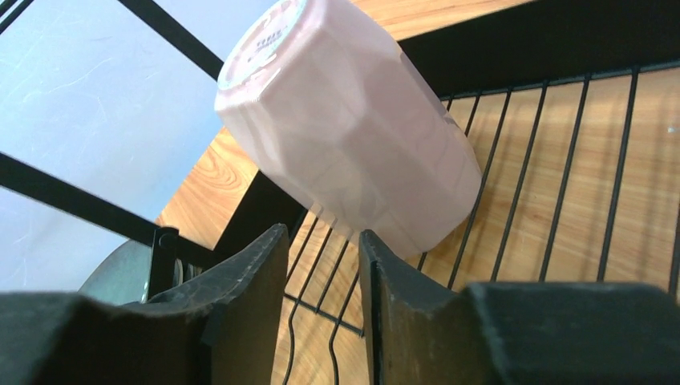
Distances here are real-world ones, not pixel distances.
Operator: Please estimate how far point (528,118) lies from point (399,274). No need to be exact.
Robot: 16 centimeters
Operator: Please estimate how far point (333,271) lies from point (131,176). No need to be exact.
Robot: 44 centimeters
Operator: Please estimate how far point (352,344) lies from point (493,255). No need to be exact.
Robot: 9 centimeters
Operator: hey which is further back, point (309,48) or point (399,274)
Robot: point (309,48)
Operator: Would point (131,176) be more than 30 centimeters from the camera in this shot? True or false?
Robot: true
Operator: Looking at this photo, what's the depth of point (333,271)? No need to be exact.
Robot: 24 centimeters
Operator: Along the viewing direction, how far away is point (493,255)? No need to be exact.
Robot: 18 centimeters
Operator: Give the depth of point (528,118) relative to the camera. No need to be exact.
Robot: 20 centimeters
